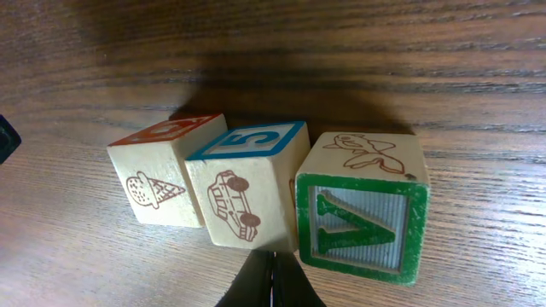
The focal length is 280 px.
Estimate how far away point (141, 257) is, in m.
0.17
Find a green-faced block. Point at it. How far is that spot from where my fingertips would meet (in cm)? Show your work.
Where the fingertips would meet: at (269, 254), depth ≈ 9.5 cm
Green-faced block: at (363, 190), depth ≈ 6.3 cm
Forward = object depth - fingertip depth = 6.3 - 9.5 = -3.2 cm
Right of the fingertips ≈ 2.1 cm
Down from the fingertips ≈ -2.6 cm
Total distance = sqrt(forward^2 + right^2 + down^2) = sqrt((-3.2)^2 + 2.1^2 + (-2.6)^2) = 4.6 cm
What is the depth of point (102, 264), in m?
0.19
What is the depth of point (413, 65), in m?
0.08
